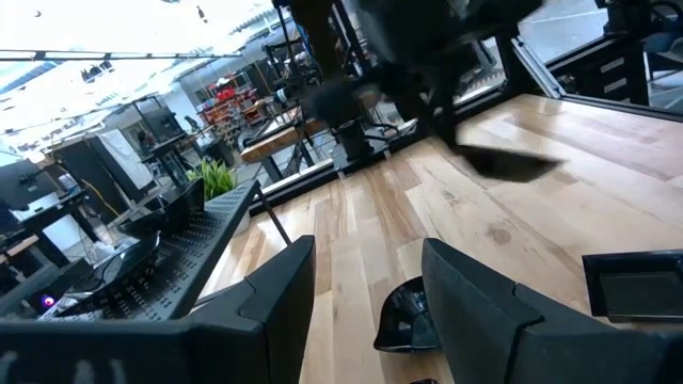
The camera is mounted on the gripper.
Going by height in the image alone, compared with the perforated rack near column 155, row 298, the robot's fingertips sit higher.
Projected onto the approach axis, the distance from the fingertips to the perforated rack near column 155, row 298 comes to 15.2 centimeters.
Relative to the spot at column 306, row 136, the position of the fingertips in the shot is lower.
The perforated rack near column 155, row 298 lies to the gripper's left.
